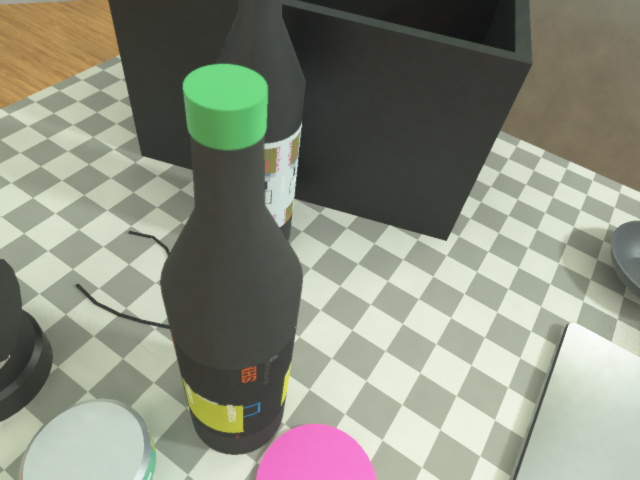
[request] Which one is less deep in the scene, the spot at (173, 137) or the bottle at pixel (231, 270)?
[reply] the bottle at pixel (231, 270)
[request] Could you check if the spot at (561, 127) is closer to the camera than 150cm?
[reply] yes
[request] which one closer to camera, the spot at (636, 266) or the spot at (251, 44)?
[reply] the spot at (251, 44)
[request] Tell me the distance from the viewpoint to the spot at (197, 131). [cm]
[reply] 17.3cm
